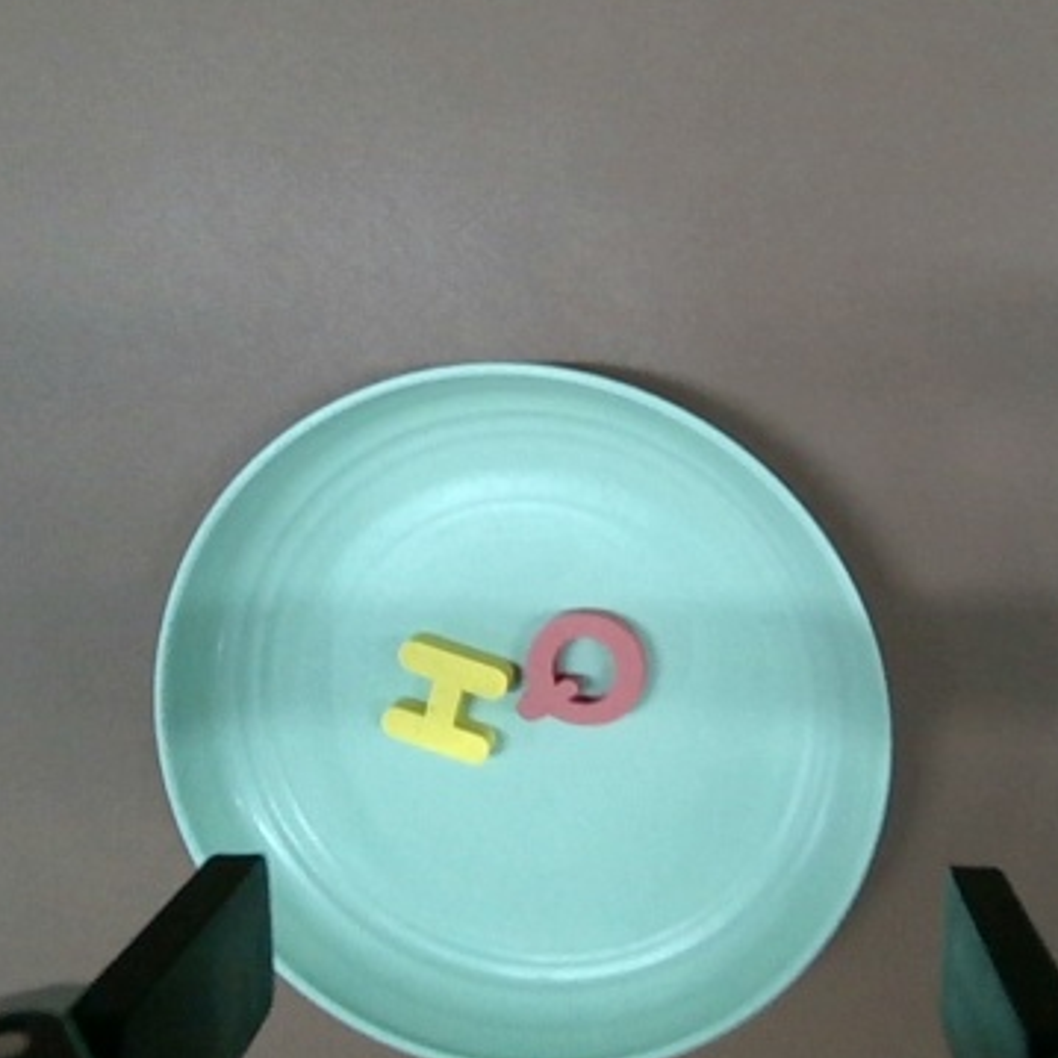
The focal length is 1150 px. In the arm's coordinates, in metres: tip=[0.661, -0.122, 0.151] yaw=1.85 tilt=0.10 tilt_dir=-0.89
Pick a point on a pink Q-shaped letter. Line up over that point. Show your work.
Pink Q-shaped letter: pixel (558, 696)
Going straight down, the gripper lands at: (695, 645)
Offset right in the picture ≈ -0.037 m
Offset up in the picture ≈ -0.013 m
Picture right, in the arm's axes = (cos(yaw), sin(yaw)) = (cos(1.85), sin(1.85)) = (-0.276, 0.961)
Picture up, in the arm's axes = (-sin(yaw), cos(yaw)) = (-0.961, -0.276)
Move = offset right × picture right + offset up × picture up = -0.037 × (-0.276, 0.961) + (-0.013) × (-0.961, -0.276) = (0.023, -0.032) m
New position = tip + move = (0.661, -0.122) + (0.023, -0.032) = (0.684, -0.154) m
Distance to move = √(0.023² + (-0.032)²) = 0.039 m
Lined up before moving (within 0.02 m)? 0.039 ≥ 0.02, so no
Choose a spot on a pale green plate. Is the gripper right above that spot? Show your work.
Pale green plate: pixel (584, 903)
Going straight down, the gripper lands at: (695, 645)
Offset right in the picture ≈ -0.033 m
Offset up in the picture ≈ -0.077 m
Picture right, in the arm's axes = (cos(yaw), sin(yaw)) = (cos(1.85), sin(1.85)) = (-0.276, 0.961)
Picture up, in the arm's axes = (-sin(yaw), cos(yaw)) = (-0.961, -0.276)
Move = offset right × picture right + offset up × picture up = -0.033 × (-0.276, 0.961) + (-0.077) × (-0.961, -0.276) = (0.083, -0.010) m
New position = tip + move = (0.661, -0.122) + (0.083, -0.010) = (0.744, -0.132) m
Distance to move = √(0.083² + (-0.010)²) = 0.084 m
Lined up (within 0.02 m)? 0.084 ≥ 0.02, so no
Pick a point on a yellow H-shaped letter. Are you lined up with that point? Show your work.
Yellow H-shaped letter: pixel (458, 670)
Going straight down, the gripper lands at: (695, 645)
Offset right in the picture ≈ -0.065 m
Offset up in the picture ≈ -0.005 m
Picture right, in the arm's axes = (cos(yaw), sin(yaw)) = (cos(1.85), sin(1.85)) = (-0.276, 0.961)
Picture up, in the arm's axes = (-sin(yaw), cos(yaw)) = (-0.961, -0.276)
Move = offset right × picture right + offset up × picture up = -0.065 × (-0.276, 0.961) + (-0.005) × (-0.961, -0.276) = (0.023, -0.061) m
New position = tip + move = (0.661, -0.122) + (0.023, -0.061) = (0.684, -0.183) m
Distance to move = √(0.023² + (-0.061)²) = 0.065 m
Lined up (within 0.02 m)? 0.065 ≥ 0.02, so no
